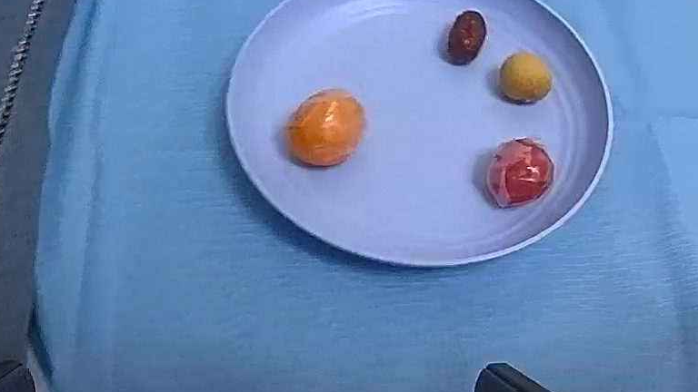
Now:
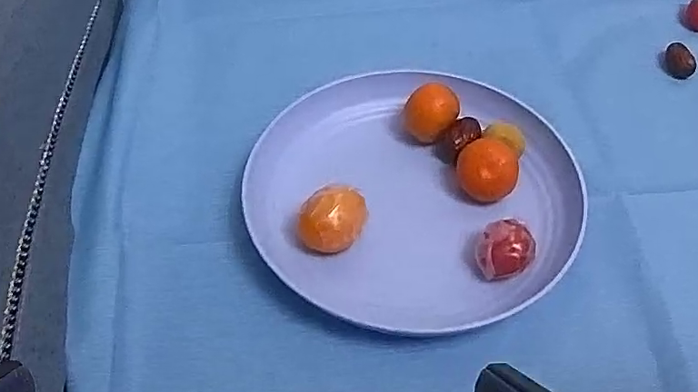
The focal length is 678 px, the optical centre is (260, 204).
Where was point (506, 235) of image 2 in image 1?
[521, 158]
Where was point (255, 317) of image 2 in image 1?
[239, 236]
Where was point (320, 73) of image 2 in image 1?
out of view
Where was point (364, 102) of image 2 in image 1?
out of view
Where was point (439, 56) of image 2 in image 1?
out of view
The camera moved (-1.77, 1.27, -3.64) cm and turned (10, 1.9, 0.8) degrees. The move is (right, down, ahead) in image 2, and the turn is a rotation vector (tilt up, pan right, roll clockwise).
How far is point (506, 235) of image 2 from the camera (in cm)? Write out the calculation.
Match in image 1: (521, 158)
Lens distortion: too large to triangulate
Estimated depth ~ 33.6 cm
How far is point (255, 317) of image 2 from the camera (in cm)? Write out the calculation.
Match in image 1: (239, 236)
Lens distortion: small
Corrected for the turn = (239, 236) rotated by (-10, -1.9, -0.8) degrees = (217, 357)
Parallax in y = 357 - 317 = 40 px
Pixels from centre = 357 - 204 = 153 px
Depth = (focal length * move down - pixels from centre * move ahead) / parallax = (678 * 1.27 - 153 * (-3.64)) / 40 = (861.06 - (-556.92)) / 40 = 1417.98 / 40 = 35.4 cm
